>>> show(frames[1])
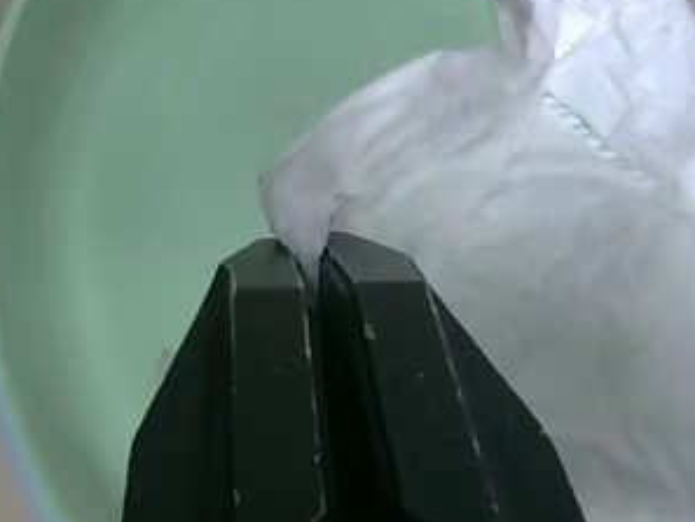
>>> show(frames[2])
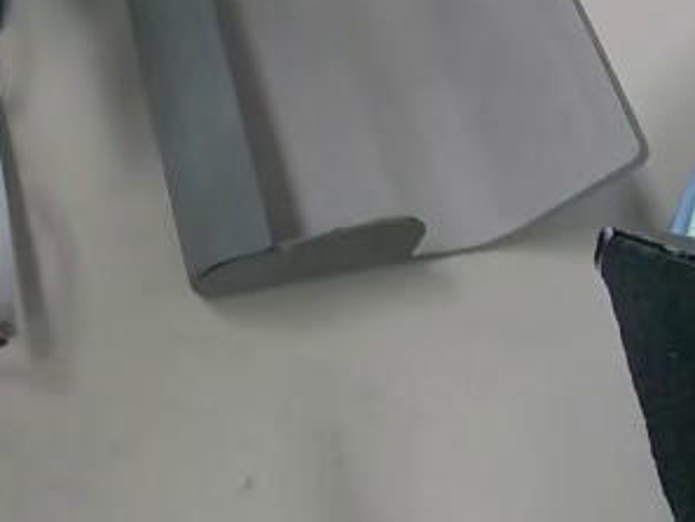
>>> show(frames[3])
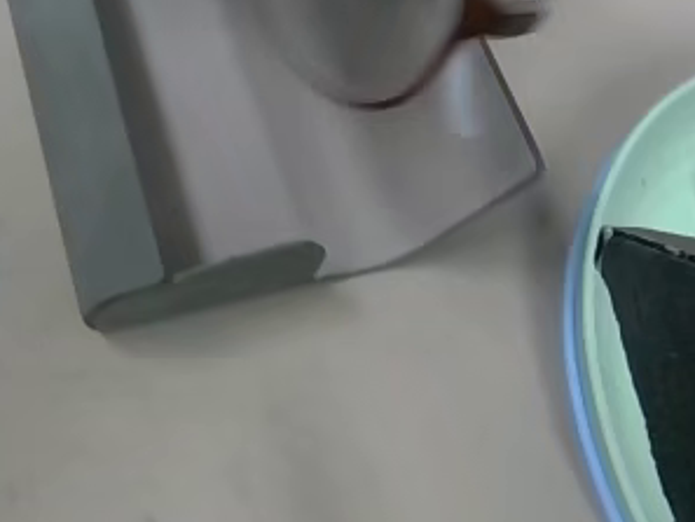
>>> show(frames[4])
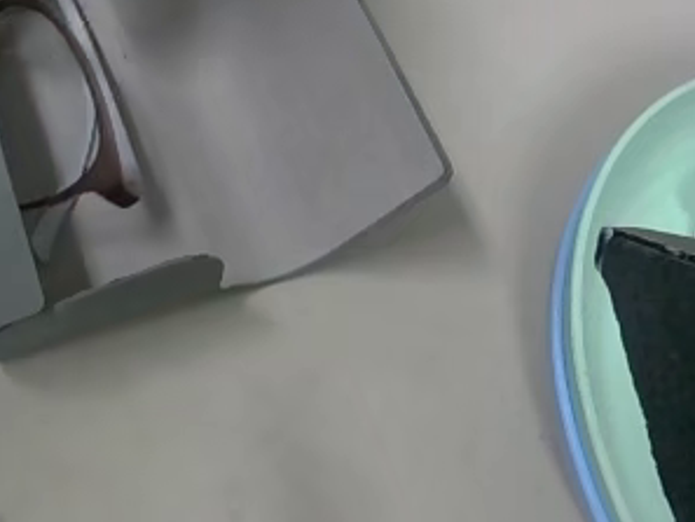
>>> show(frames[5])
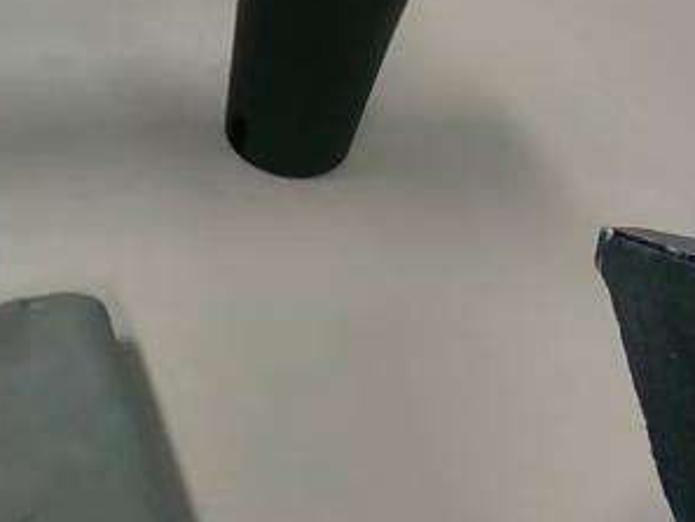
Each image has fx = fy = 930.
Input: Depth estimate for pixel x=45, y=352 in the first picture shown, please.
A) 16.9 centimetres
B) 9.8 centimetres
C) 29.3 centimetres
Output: A
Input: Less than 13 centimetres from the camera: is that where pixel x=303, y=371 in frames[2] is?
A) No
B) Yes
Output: A
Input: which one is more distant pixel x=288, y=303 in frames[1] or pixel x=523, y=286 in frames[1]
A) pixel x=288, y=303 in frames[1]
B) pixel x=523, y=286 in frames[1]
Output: B
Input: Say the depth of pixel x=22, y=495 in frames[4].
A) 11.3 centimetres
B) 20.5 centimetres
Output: B
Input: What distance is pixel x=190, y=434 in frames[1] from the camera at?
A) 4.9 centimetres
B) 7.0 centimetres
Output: B
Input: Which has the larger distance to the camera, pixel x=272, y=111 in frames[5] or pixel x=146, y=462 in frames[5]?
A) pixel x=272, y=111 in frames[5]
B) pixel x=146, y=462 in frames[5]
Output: A
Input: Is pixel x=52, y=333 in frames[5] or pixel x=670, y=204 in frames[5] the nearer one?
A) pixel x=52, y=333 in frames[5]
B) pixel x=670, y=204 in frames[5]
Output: A
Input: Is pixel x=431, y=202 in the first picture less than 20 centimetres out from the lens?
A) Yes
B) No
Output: A
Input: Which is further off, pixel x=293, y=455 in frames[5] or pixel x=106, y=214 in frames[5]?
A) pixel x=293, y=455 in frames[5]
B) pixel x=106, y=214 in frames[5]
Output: B
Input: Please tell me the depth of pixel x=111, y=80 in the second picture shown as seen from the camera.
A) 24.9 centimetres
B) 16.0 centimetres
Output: A
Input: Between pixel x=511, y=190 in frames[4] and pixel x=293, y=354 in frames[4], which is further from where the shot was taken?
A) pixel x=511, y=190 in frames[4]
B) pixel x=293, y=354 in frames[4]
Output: A
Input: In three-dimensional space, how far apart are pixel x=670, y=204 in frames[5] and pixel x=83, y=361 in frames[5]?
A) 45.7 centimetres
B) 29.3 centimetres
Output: B
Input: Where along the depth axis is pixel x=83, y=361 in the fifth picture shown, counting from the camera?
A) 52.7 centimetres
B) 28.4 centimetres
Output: B
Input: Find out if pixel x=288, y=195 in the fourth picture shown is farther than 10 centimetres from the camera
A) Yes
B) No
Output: A
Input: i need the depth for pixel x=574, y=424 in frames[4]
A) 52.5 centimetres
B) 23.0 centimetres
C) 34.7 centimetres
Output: B
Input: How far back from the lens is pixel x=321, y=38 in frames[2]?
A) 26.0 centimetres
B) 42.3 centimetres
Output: A
